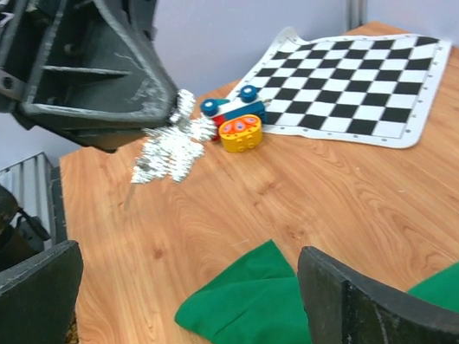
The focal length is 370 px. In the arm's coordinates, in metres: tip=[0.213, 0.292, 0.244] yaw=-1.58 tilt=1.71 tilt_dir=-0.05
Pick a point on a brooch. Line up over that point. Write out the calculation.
Brooch: at (173, 143)
Going straight down, the gripper lands: below the picture
Gap right in the picture ≈ 0.003 m
Gap up in the picture ≈ 0.027 m
Picture right, in the arm's axes = (cos(yaw), sin(yaw)) = (cos(-1.58), sin(-1.58)) = (-0.009, -1.000)
Picture up, in the arm's axes = (-sin(yaw), cos(yaw)) = (1.000, -0.009)
Move = gap right · picture right + gap up · picture up = 0.003 · (-0.009, -1.000) + 0.027 · (1.000, -0.009) = (0.027, -0.003) m
Goal = tip + move = (0.213, 0.292) + (0.027, -0.003) = (0.240, 0.289) m
Distance to move = √(0.027² + (-0.003)²) = 0.027 m
Lined up before moving (within 0.02 m)? 0.027 ≥ 0.02, so no
